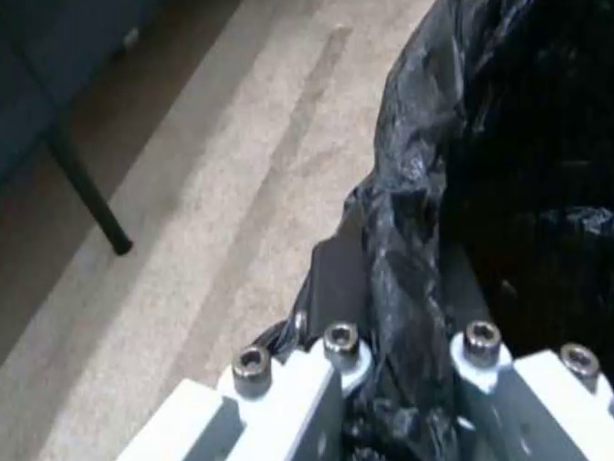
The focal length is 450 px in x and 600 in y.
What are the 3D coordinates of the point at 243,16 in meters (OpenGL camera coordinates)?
(-0.155, 0.399, -1.131)

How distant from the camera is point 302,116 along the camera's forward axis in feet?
2.659

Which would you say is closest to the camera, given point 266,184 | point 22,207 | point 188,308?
point 188,308

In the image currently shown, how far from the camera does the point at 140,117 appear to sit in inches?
38.59

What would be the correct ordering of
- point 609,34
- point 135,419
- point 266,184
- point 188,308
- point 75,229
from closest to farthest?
point 609,34 → point 135,419 → point 188,308 → point 266,184 → point 75,229

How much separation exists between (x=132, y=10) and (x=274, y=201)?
1.026 feet

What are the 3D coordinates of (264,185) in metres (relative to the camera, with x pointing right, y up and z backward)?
(-0.066, 0.053, -0.729)

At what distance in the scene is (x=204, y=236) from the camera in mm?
702

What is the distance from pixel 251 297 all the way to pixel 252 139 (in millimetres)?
285

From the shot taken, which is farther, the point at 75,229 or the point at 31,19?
the point at 75,229

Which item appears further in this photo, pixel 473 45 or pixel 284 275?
pixel 284 275

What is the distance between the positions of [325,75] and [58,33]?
0.445 m

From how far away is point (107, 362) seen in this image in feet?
2.016

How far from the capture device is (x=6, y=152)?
0.548 m

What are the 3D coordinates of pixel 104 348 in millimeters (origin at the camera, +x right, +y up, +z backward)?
(-275, -121, -632)

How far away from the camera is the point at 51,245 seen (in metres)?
0.810

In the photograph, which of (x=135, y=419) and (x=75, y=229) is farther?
(x=75, y=229)

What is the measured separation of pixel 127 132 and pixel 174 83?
5.47 inches

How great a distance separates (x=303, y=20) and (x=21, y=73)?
0.613m

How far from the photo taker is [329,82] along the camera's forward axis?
849mm

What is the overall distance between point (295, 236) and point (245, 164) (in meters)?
0.182

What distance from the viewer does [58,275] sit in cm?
75.6

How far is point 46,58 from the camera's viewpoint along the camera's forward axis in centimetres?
58.6
